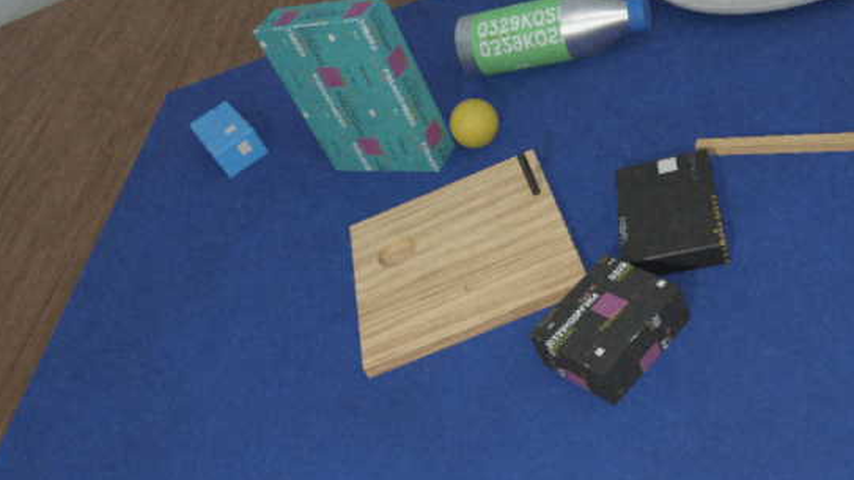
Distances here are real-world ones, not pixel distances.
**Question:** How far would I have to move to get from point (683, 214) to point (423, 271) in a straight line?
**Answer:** 18.2 cm.

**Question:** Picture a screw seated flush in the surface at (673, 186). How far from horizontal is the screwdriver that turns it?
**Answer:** 90°.

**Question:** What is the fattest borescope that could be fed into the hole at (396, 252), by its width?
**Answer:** 3.1 cm.

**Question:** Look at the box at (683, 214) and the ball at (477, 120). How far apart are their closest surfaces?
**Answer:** 12.8 cm.

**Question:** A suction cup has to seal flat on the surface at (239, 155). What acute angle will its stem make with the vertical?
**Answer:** 90°.

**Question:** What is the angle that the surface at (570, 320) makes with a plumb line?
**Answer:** 90°.

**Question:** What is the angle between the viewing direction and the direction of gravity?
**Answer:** 52°.

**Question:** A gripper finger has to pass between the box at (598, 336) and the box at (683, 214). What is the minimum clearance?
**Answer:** 0.5 cm.

